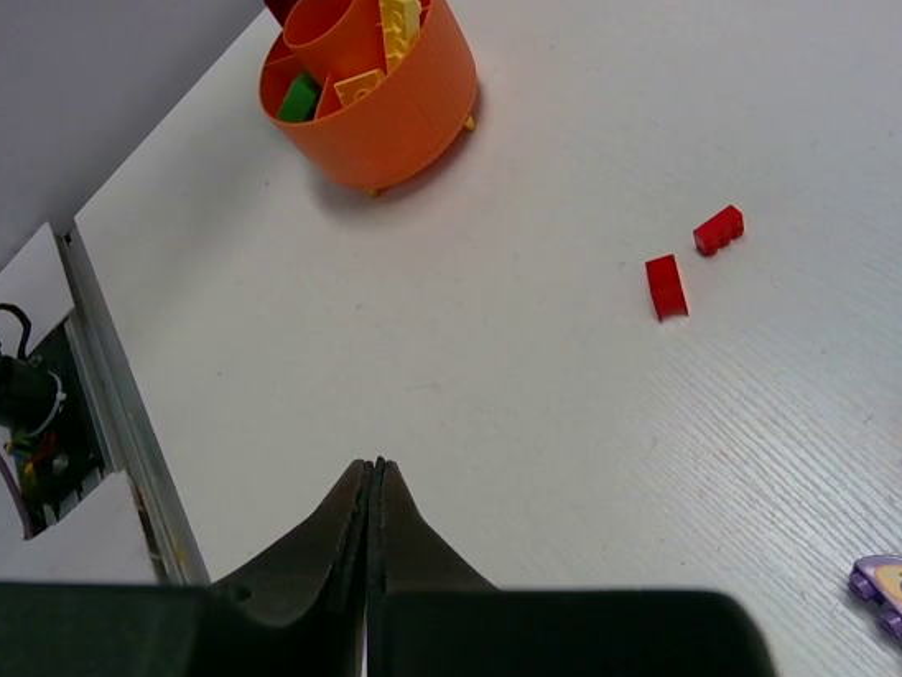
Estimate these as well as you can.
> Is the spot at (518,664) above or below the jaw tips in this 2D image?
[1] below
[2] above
1
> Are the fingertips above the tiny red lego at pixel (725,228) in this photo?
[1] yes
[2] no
2
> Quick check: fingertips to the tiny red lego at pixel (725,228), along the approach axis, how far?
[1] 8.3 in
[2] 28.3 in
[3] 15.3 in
1
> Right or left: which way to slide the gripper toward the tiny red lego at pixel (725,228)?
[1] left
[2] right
2
